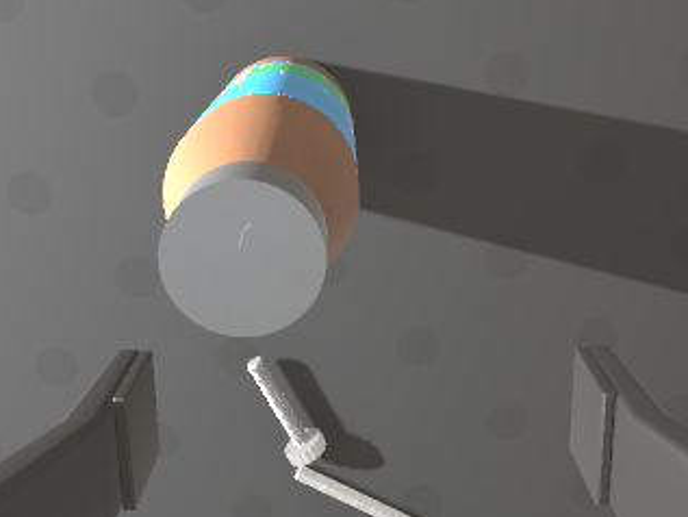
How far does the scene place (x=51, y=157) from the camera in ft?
0.854

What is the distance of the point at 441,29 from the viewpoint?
246 mm

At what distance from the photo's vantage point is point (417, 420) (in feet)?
0.976

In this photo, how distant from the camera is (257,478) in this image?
0.306 m

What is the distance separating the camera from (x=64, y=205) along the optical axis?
0.266 meters

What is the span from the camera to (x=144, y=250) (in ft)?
0.894

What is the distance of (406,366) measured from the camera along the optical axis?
0.950ft

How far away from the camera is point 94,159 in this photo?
0.261 metres
